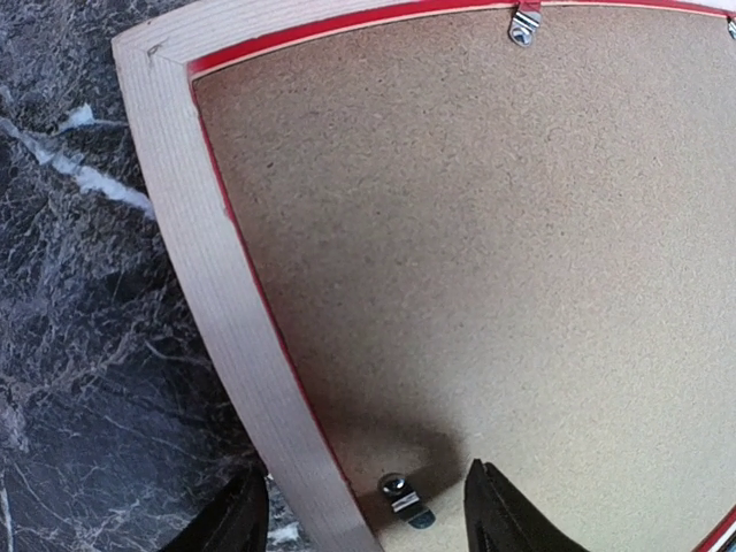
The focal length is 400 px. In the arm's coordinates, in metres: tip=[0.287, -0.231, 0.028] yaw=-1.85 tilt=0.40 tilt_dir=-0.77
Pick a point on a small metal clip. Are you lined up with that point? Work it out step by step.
Small metal clip: pixel (524, 23)
Spot straight below the gripper: (361, 470)
Error right in the image ≈ 0.051 m
Error up in the image ≈ 0.128 m
Image right, in the arm's axes = (cos(yaw), sin(yaw)) = (cos(-1.85), sin(-1.85)) = (-0.276, -0.961)
Image up, in the arm's axes = (-sin(yaw), cos(yaw)) = (0.961, -0.276)
Move = error right * image right + error up * image up = 0.051 * (-0.276, -0.961) + 0.128 * (0.961, -0.276) = (0.109, -0.084) m
Target = tip + move = (0.287, -0.231) + (0.109, -0.084) = (0.396, -0.315) m
Distance to move = sqrt(0.109^2 + (-0.084)^2) = 0.138 m
Lined up (within 0.02 m)? 0.138 >= 0.02, so no
